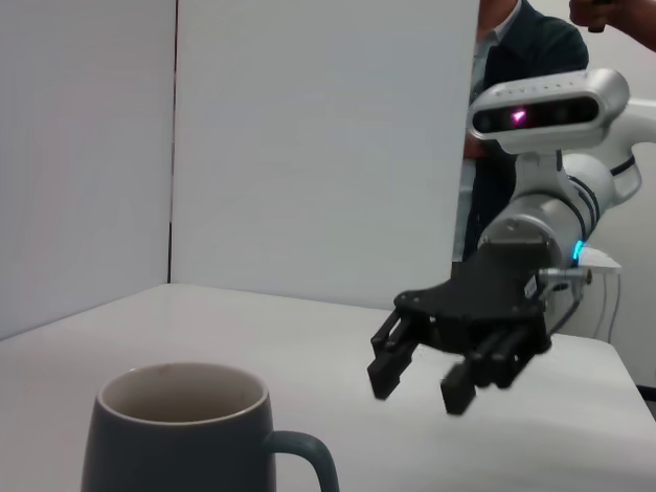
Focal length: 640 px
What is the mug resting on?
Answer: The mug is on the white table.
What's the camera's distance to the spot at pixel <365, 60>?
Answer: about 79.8cm
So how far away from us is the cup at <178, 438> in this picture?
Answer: about 27.4cm
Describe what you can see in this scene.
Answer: A dark mug with a pale inside stands on a white table in the foreground. To the right, a white robot arm with a black two-fingered gripper and a camera reaches over the table. White panels rise behind the table, and someone in a dark jacket is partly visible behind them.
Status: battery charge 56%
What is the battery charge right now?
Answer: 56%
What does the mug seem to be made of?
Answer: Ceramic, by the look of it.
